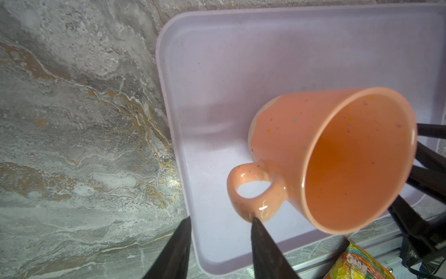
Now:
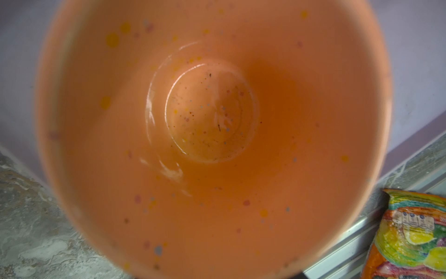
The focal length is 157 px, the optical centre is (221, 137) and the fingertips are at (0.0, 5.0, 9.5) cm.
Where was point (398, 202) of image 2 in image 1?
[352, 249]
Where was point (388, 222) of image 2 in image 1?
[343, 261]
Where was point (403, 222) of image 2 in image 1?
[352, 263]
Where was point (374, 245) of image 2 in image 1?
[329, 275]
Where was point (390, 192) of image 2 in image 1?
[350, 241]
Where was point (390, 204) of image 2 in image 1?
[348, 248]
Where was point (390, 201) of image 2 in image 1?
[349, 246]
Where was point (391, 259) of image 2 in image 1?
out of view
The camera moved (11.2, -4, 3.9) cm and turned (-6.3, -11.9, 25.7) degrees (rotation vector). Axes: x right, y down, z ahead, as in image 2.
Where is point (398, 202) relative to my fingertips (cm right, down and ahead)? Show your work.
Match in image 1: (352, 249)
Lens distortion: small
Corrected for the turn = (352, 249) rotated by (6.3, 11.9, -25.7) degrees = (453, 163)
Parallax in x = 453 - 398 = 55 px
Pixels from centre = 453 - 221 = 232 px
Depth = (focal length · move right - pixels from centre · move ahead) / parallax = (157 · 11.2 - 232 · 3.9) / 55 = (1758.4 - 904.8) / 55 = 853.6 / 55 = 15.5 cm
Right of the camera ≈ 17.6 cm
Down from the camera ≈ 6.1 cm
From the fingertips = (right, down, depth) - fingertips = (17.6, 6.1, 15.5) - (0.0, 5.0, 9.5) = (17.6, 1.1, 6.0) cm
If I closed now, would that point be between the fingertips? no
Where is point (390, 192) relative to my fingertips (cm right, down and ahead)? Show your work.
Match in image 1: (350, 241)
Lens distortion: small
Corrected for the turn = (350, 241) rotated by (6.3, 11.9, -25.7) degrees = (446, 156)
Parallax in x = 446 - 390 = 56 px
Pixels from centre = 446 - 221 = 225 px
Depth = (focal length · move right - pixels from centre · move ahead) / parallax = (157 · 11.2 - 225 · 3.9) / 56 = (1758.4 - 877.5) / 56 = 880.9 / 56 = 15.7 cm
Right of the camera ≈ 17.0 cm
Down from the camera ≈ 5.3 cm
From the fingertips = (right, down, depth) - fingertips = (17.0, 5.3, 15.7) - (0.0, 5.0, 9.5) = (17.0, 0.3, 6.2) cm
If I closed now, would that point be between the fingertips? no
